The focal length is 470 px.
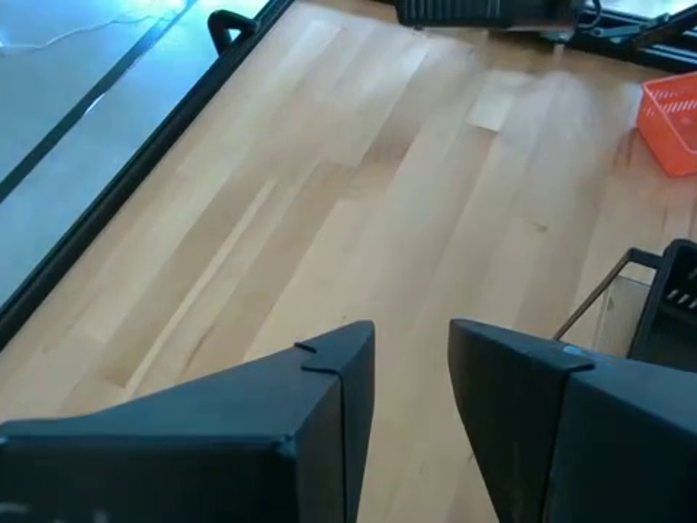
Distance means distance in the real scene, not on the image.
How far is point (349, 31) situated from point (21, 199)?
1620mm

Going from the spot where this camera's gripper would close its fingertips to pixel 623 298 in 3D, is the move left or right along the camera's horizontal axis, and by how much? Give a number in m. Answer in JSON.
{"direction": "right", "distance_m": 0.182}

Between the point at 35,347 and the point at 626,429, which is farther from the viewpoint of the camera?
the point at 35,347

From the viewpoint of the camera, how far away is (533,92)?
632mm

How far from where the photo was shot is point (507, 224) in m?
0.538

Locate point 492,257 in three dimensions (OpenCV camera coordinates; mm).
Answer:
(161, -4, 519)

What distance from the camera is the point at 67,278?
1.789 ft

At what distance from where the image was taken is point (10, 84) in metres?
2.099

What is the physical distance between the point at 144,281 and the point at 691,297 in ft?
1.691

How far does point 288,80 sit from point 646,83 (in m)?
0.471

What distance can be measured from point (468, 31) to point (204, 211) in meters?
0.472

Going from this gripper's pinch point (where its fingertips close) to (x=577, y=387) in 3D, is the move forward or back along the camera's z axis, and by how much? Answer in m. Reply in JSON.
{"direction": "back", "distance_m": 0.048}

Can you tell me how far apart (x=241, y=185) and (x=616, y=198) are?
45.4cm

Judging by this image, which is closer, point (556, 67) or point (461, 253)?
point (461, 253)

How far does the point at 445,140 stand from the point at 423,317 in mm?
247

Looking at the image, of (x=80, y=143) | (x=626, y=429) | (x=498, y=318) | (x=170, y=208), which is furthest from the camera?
(x=80, y=143)

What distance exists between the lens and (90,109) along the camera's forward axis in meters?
1.987

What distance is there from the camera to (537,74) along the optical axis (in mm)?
647

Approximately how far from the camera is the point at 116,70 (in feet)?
6.842

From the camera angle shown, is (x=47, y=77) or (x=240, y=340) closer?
(x=240, y=340)

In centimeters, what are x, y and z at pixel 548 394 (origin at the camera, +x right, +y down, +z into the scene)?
(3.0, 2.0, 6.9)

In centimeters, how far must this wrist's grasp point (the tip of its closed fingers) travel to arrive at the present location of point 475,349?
2.4

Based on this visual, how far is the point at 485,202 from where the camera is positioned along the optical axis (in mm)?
554

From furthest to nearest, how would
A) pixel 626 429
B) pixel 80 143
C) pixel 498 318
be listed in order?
pixel 80 143 → pixel 498 318 → pixel 626 429

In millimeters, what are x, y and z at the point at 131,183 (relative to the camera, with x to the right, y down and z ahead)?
(-274, -98, 601)

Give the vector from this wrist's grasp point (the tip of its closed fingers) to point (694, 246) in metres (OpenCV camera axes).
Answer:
(0.200, -0.029, 0.172)

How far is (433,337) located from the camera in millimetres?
482
